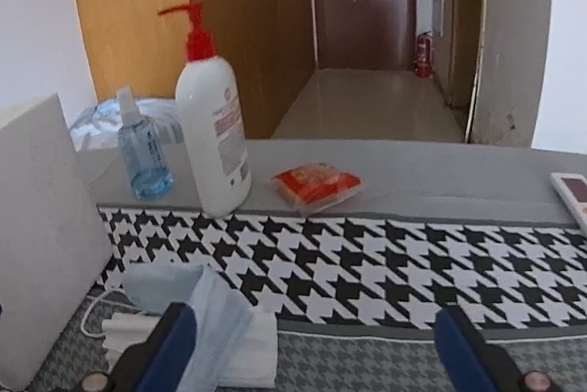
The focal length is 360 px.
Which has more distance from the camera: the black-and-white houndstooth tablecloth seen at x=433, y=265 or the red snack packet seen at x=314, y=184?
red snack packet
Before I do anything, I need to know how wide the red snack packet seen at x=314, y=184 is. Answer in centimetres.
7.2
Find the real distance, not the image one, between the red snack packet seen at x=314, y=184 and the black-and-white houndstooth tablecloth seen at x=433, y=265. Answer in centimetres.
12.9
